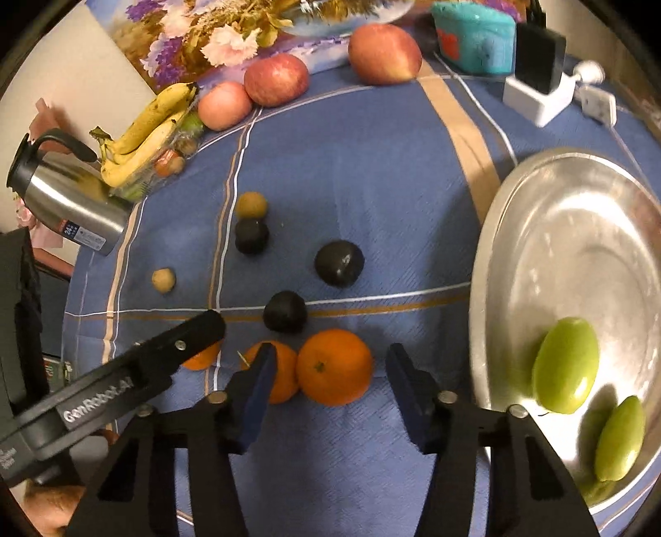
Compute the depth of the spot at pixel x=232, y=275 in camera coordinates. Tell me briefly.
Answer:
In camera coordinates, the spot at pixel x=232, y=275 has a depth of 18.7cm.
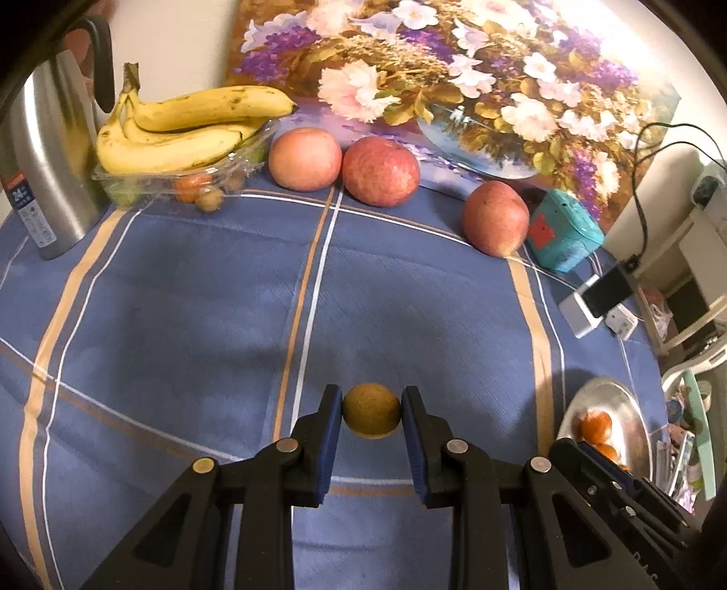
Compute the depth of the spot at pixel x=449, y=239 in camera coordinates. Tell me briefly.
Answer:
In camera coordinates, the spot at pixel x=449, y=239 has a depth of 26.7cm.
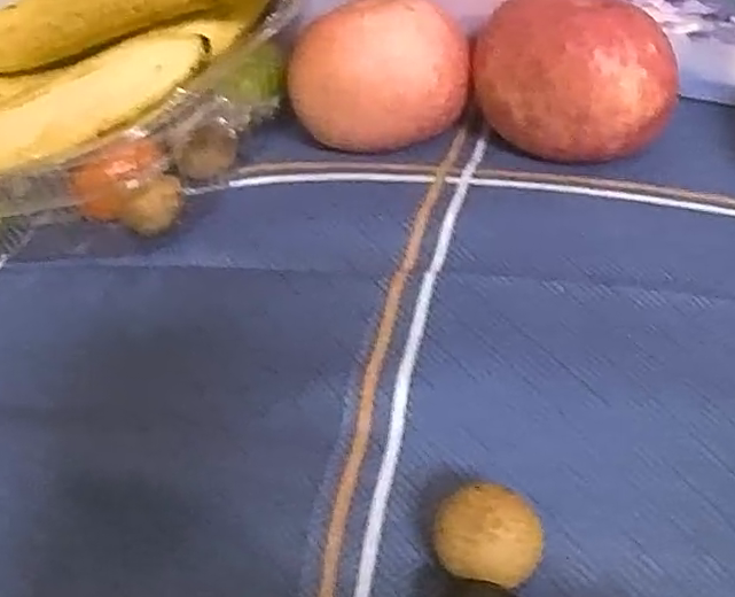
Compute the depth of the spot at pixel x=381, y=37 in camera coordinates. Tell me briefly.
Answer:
In camera coordinates, the spot at pixel x=381, y=37 has a depth of 25.8cm.
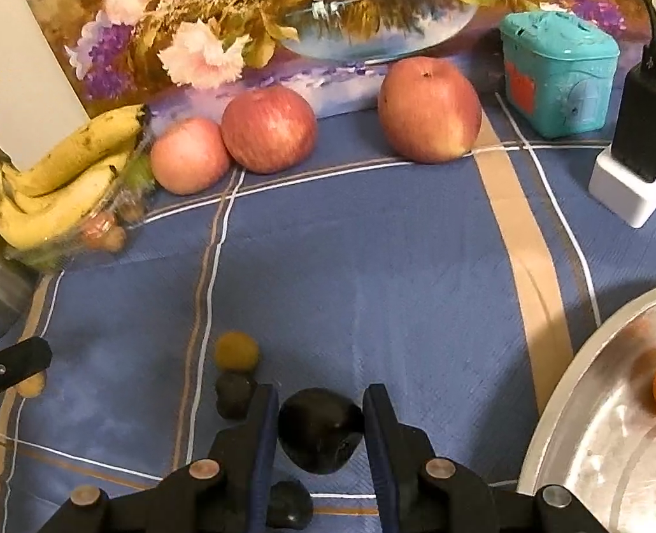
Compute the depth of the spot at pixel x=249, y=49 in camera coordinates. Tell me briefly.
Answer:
In camera coordinates, the spot at pixel x=249, y=49 has a depth of 30.4cm.
